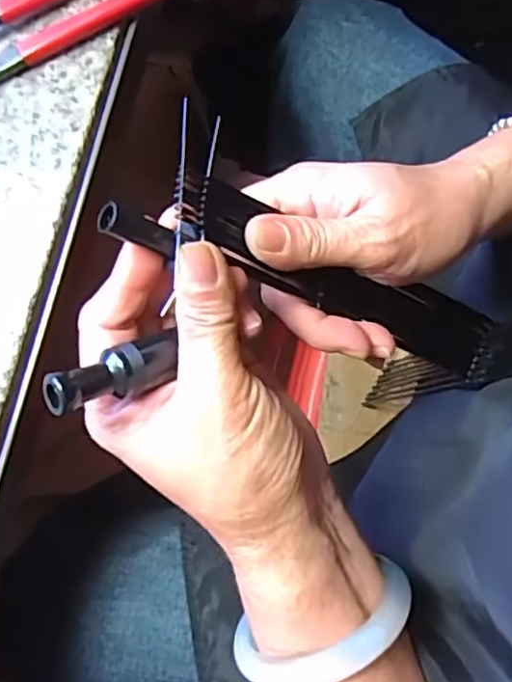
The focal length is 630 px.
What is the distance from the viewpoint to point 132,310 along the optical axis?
220mm

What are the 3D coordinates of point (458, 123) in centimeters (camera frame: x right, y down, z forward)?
(15.4, -16.7, 47.3)

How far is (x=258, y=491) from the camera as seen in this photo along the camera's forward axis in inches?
8.34

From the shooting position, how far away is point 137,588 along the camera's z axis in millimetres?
414

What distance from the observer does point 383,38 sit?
46.5 centimetres

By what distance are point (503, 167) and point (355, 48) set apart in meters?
0.250

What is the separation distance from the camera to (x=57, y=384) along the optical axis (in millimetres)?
199

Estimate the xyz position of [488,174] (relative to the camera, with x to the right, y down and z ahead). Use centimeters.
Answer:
(9.8, -7.1, 26.5)

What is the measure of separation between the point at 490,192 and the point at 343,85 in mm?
249

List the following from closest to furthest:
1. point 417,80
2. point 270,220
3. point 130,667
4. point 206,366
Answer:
point 206,366 → point 270,220 → point 130,667 → point 417,80

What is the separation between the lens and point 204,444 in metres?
0.205

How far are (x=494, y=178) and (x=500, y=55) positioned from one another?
3.339ft

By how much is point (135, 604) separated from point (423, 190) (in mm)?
309

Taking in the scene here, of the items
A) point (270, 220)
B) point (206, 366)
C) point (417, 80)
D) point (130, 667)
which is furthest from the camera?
point (417, 80)

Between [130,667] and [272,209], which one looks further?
[130,667]

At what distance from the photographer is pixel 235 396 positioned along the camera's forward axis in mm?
205

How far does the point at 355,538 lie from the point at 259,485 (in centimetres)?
6.1

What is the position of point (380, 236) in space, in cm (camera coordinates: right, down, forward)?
(4.7, -4.0, 23.9)

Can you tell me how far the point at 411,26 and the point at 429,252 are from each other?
0.316 metres

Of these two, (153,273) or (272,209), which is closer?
(153,273)

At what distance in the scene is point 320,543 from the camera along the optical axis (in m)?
0.232

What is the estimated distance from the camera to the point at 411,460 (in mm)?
365

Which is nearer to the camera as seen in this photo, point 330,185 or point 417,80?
point 330,185
